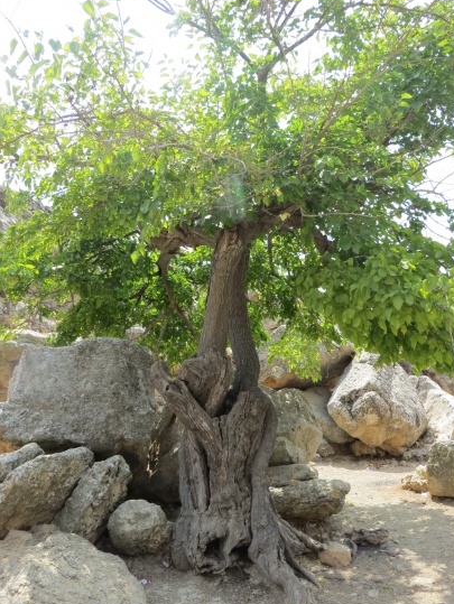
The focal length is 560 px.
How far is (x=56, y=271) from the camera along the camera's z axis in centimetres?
802

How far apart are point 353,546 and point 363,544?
0.26 meters

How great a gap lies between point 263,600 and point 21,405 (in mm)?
3431

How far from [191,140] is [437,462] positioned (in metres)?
6.51

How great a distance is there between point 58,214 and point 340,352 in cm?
1078

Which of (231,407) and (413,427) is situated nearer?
(231,407)

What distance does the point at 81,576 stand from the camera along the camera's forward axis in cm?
461

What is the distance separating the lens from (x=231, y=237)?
6.69m

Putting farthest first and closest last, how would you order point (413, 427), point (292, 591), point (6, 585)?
point (413, 427), point (292, 591), point (6, 585)

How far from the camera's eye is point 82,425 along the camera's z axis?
663cm

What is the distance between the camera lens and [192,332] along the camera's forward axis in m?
8.99

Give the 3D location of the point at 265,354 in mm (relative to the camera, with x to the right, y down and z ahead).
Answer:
(1042, 1438, 15303)

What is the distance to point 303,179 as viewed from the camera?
5772mm

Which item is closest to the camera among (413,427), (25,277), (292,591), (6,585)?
(6,585)

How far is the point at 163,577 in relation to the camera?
573cm

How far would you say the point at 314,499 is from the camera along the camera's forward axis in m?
7.05

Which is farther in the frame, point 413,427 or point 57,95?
point 413,427

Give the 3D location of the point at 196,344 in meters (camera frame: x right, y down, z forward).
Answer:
(-0.50, 0.70, 9.29)

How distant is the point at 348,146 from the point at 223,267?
1.99 meters

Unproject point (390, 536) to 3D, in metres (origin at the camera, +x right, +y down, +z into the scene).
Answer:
(2.14, 3.06, 7.30)

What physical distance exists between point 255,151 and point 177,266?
4.19 metres

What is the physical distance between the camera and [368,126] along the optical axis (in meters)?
5.93

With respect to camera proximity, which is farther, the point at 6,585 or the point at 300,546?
the point at 300,546
